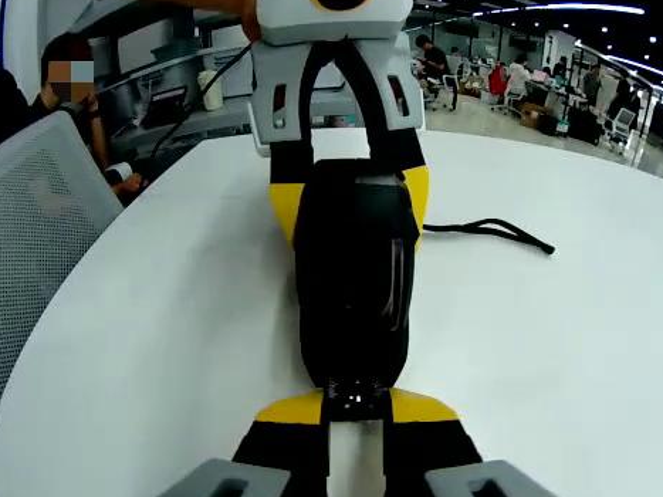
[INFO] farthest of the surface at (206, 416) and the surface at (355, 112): the surface at (355, 112)
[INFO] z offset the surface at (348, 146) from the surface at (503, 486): 348 millimetres
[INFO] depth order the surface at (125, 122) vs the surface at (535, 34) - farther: the surface at (535, 34)
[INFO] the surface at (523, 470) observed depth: 84 millimetres
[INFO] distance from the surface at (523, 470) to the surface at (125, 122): 1658 millimetres
